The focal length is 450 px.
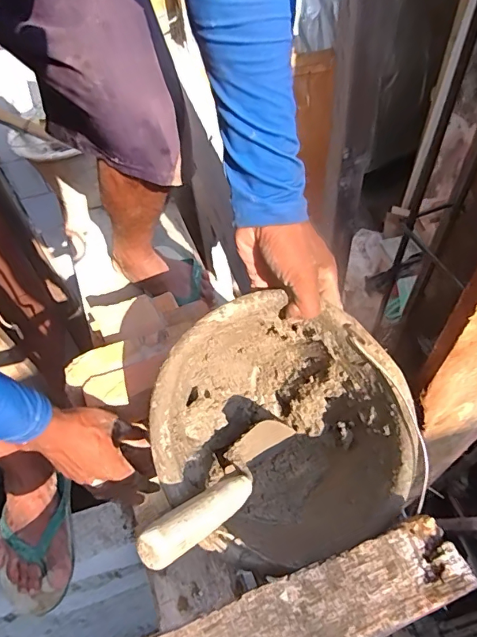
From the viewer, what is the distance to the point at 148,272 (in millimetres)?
819

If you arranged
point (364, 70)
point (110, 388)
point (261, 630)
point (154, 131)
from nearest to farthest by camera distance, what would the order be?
1. point (261, 630)
2. point (364, 70)
3. point (154, 131)
4. point (110, 388)

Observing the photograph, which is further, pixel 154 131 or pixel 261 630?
pixel 154 131

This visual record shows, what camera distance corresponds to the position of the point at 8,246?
79.54 inches

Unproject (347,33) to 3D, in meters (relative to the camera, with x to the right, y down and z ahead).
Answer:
(0.102, -0.265, 0.418)

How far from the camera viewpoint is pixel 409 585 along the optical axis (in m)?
0.339

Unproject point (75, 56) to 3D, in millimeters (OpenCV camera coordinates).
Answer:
(-155, -248, 426)

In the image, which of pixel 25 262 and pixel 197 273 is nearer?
pixel 197 273

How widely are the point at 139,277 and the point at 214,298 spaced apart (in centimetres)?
14.3

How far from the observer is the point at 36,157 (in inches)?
36.91

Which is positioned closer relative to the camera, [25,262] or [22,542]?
[22,542]

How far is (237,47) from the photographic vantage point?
34.3 centimetres

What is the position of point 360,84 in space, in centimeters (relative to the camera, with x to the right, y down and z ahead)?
(12.0, -23.0, 44.1)

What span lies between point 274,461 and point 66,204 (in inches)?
28.71

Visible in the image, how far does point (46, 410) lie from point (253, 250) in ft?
0.843

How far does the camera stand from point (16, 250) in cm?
209.0

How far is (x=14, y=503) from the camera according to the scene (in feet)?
2.171

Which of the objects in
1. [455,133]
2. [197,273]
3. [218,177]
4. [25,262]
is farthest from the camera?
[455,133]

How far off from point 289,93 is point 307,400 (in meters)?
0.323

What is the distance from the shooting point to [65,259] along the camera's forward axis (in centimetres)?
246.9

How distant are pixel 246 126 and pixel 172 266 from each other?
502mm

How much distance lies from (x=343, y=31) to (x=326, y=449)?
1.432 ft

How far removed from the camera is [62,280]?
2466 millimetres
